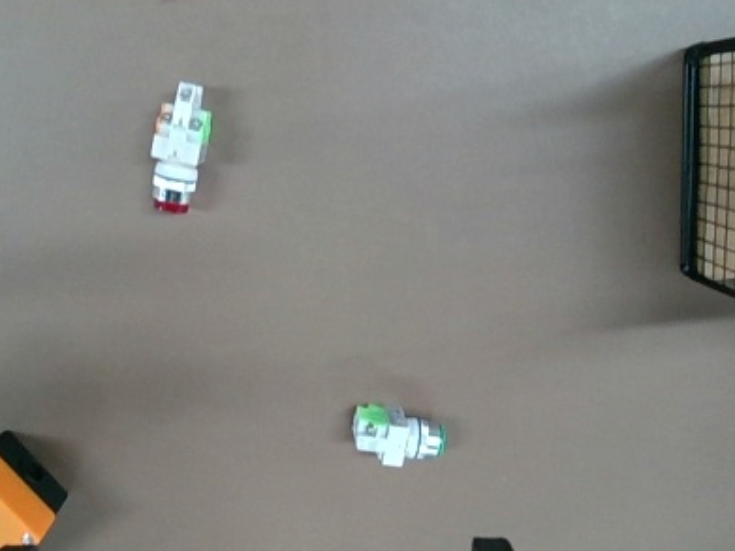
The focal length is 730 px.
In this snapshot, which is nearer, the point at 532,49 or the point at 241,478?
the point at 532,49

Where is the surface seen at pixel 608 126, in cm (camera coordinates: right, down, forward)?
(16.2, -10.1, 51.0)

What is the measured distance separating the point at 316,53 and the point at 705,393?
0.38 m

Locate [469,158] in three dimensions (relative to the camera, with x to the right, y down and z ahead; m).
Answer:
(0.068, -0.080, 0.507)

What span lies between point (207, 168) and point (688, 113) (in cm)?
32.7

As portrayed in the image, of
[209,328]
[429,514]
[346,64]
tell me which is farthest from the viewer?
[429,514]

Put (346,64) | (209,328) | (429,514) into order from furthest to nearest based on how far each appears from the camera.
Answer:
(429,514) → (209,328) → (346,64)

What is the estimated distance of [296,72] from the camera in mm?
483

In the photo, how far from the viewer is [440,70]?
49.1cm

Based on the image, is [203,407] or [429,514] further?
[429,514]

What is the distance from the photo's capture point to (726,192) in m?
0.49

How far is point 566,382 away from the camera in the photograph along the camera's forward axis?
55.1 centimetres

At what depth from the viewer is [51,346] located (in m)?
0.51

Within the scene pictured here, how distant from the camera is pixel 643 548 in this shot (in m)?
0.59

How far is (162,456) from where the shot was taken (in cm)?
53.7

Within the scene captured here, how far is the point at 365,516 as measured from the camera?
56.3 cm

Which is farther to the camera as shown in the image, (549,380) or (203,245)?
(549,380)

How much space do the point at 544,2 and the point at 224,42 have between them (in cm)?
21.1

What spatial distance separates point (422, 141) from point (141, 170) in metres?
0.19

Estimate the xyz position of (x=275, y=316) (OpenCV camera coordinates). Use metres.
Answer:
(-0.067, 0.030, 0.520)

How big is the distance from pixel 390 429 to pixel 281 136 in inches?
8.52

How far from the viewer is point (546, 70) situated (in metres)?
0.50

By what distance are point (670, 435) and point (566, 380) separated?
9.4 cm
